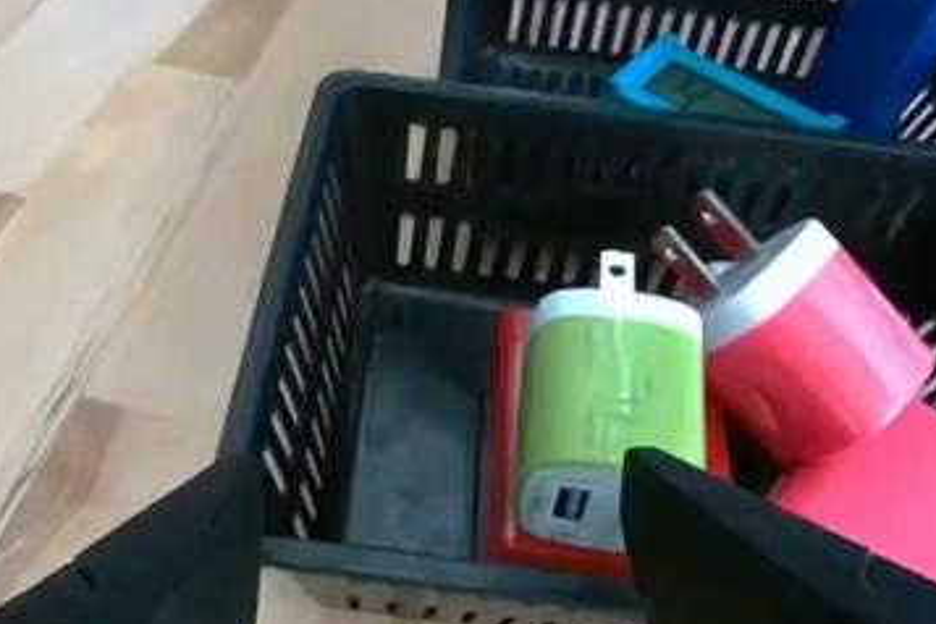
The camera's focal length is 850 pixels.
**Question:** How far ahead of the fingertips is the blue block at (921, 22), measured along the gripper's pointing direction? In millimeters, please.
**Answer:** 135 millimeters.

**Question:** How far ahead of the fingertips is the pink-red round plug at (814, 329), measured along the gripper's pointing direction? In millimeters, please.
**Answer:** 39 millimeters.

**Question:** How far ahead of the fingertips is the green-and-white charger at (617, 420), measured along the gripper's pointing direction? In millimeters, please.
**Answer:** 19 millimeters.

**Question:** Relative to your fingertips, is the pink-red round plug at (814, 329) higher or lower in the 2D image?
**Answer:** The pink-red round plug at (814, 329) is higher in the 2D image.

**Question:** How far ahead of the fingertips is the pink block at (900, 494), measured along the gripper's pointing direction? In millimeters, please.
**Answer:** 28 millimeters.

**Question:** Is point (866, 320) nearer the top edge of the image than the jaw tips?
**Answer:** Yes.

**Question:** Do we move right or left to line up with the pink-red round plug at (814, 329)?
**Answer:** Easy: right.

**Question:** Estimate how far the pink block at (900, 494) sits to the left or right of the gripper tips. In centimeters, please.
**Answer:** About 7.7 centimeters to the right, I think.

